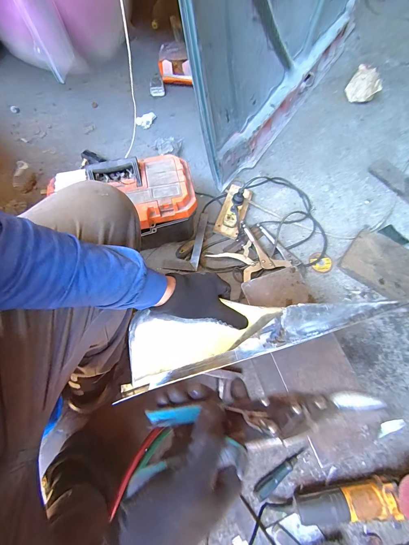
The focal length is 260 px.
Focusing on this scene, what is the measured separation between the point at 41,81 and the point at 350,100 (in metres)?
1.32

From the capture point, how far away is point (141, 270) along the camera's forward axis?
339 mm

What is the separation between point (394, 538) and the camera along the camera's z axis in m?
0.55

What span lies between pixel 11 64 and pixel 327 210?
139.9 centimetres

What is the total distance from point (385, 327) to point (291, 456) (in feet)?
1.43

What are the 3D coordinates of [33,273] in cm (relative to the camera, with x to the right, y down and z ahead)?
(-18.2, 0.2, 27.1)

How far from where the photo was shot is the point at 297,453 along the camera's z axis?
24.01 inches

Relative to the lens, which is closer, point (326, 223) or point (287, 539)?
point (287, 539)

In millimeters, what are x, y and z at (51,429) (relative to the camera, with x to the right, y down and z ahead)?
(-384, 394, 638)

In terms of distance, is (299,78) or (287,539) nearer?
(287,539)

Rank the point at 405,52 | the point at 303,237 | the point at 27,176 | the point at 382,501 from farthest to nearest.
1. the point at 405,52
2. the point at 27,176
3. the point at 303,237
4. the point at 382,501

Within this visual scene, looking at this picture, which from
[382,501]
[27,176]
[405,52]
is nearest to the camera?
[382,501]

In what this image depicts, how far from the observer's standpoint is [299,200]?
2.928ft

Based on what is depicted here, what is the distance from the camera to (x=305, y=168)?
95.1cm

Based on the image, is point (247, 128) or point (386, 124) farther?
point (386, 124)

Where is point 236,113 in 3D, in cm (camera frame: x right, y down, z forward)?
(9.9, -48.9, 78.2)

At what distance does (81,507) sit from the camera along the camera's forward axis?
41.7 cm

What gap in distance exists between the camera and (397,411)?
0.64 meters

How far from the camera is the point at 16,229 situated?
26.0cm

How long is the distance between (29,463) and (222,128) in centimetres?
85.0

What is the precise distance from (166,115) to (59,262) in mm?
1029

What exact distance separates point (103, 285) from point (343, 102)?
1.29m

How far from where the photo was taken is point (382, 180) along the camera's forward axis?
902 mm
